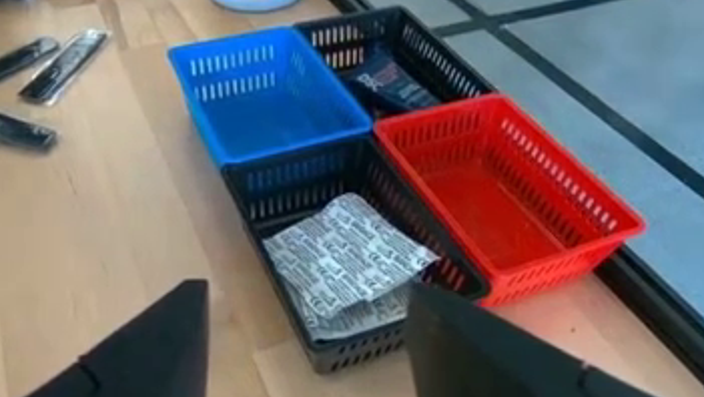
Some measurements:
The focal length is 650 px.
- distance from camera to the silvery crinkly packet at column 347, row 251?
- Approx. 420 mm.
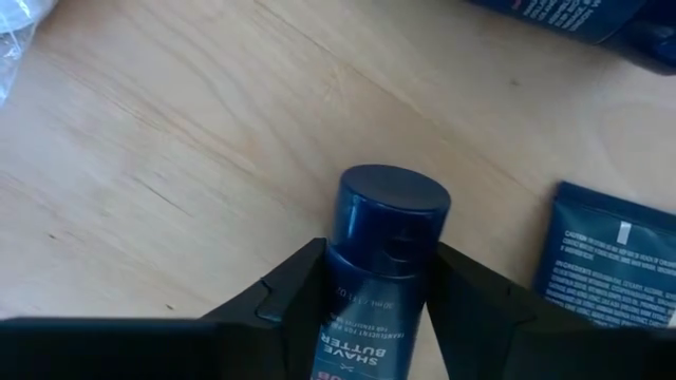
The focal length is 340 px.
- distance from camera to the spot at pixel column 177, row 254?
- Approx. 116 mm.
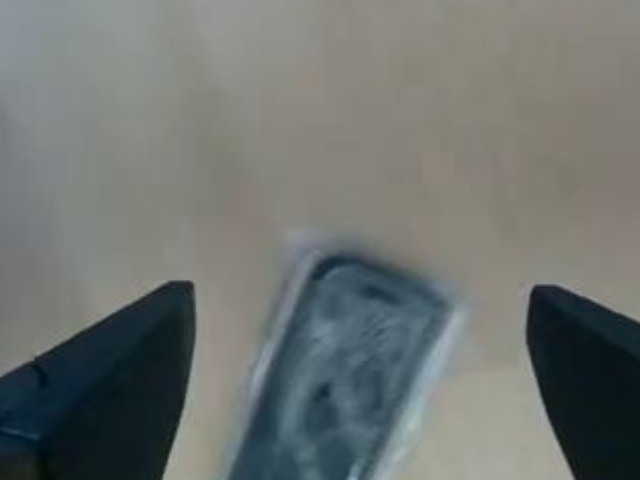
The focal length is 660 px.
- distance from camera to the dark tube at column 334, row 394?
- Approx. 146 mm.
